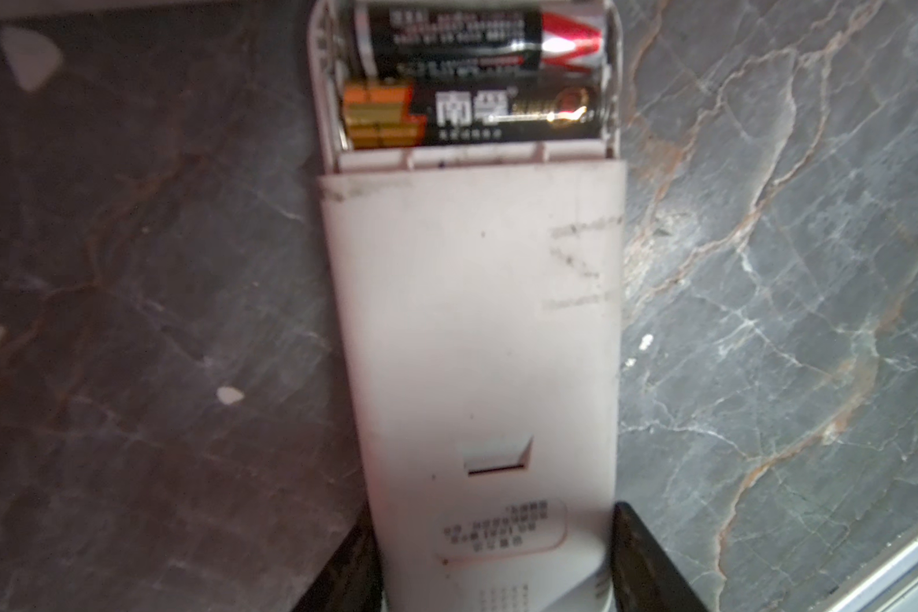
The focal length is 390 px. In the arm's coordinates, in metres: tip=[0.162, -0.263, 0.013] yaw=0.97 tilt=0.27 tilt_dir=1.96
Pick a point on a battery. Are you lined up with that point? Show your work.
Battery: pixel (421, 43)
Spot straight below the gripper: (492, 530)
Error right in the image ≈ -0.013 m
Error up in the image ≈ 0.094 m
Image right, in the arm's axes = (cos(yaw), sin(yaw)) = (cos(0.97), sin(0.97)) = (0.565, 0.825)
Image up, in the arm's axes = (-sin(yaw), cos(yaw)) = (-0.825, 0.565)
Move = error right · image right + error up · image up = -0.013 · (0.565, 0.825) + 0.094 · (-0.825, 0.565) = (-0.085, 0.042) m
New position = tip + move = (0.162, -0.263) + (-0.085, 0.042) = (0.077, -0.221) m
Distance to move = √((-0.085)² + 0.042²) = 0.095 m
Lined up (within 0.02 m)? 0.095 ≥ 0.02, so no
